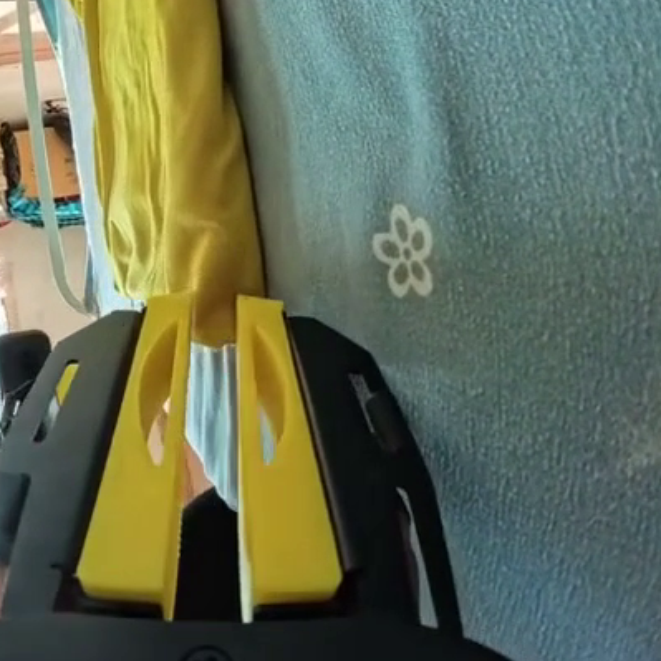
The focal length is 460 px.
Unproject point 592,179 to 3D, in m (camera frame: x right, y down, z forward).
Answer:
(0.049, -0.026, 0.078)

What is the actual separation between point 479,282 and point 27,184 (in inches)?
106.93

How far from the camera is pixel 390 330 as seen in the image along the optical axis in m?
0.14

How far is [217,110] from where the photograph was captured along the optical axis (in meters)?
0.19

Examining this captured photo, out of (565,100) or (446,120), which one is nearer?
(565,100)

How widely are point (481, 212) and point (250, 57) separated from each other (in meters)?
0.13

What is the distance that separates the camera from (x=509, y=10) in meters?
0.08

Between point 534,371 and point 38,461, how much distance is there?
0.10 m

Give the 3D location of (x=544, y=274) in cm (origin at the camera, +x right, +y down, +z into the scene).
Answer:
(4.4, -1.1, 9.2)

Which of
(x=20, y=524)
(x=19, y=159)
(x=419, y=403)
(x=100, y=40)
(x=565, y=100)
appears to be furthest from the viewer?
(x=19, y=159)

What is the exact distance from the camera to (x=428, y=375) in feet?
0.42

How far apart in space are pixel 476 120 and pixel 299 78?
8.1 cm

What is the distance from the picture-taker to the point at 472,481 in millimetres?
117

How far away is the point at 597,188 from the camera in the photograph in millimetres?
78

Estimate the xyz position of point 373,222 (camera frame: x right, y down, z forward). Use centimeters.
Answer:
(1.3, -3.1, 13.5)

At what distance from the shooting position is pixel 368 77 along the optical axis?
0.397 feet

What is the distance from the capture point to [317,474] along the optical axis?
7.8cm

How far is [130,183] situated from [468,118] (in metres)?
0.29

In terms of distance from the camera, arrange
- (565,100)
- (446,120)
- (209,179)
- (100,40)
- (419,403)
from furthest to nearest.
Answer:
(100,40) > (209,179) > (419,403) > (446,120) > (565,100)

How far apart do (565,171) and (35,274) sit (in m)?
3.48

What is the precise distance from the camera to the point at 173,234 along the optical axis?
202 millimetres

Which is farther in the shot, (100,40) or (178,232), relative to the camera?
(100,40)

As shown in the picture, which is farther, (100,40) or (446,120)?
(100,40)
